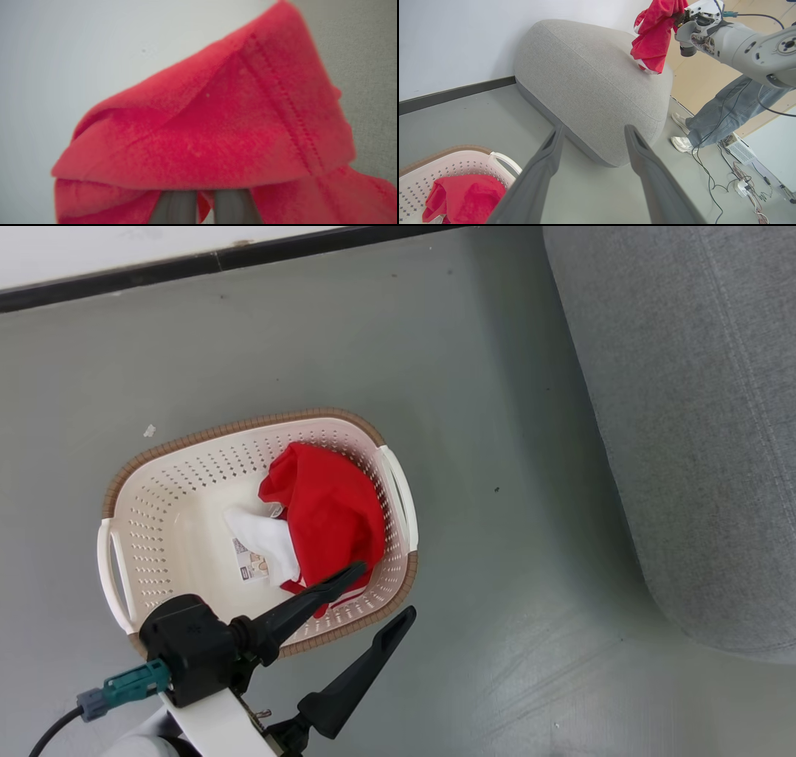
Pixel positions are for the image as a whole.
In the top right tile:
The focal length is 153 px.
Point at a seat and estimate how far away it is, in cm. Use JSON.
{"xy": [590, 84], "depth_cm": 44.6}
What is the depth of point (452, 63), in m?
0.421
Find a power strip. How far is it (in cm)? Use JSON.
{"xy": [741, 188], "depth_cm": 110.5}
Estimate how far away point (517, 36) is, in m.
0.530
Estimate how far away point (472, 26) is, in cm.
39.0
